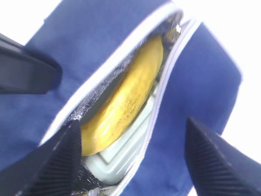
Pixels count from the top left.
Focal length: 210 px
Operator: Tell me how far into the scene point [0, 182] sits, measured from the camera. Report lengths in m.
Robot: ~0.066 meters
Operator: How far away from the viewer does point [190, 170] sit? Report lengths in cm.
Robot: ~10.9 centimeters
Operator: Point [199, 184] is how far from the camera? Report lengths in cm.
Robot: ~9.9 centimeters
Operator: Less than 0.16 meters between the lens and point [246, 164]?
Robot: yes
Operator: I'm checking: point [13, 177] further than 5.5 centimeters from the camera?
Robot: yes
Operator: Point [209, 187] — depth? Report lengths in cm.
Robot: ~8.9 centimeters
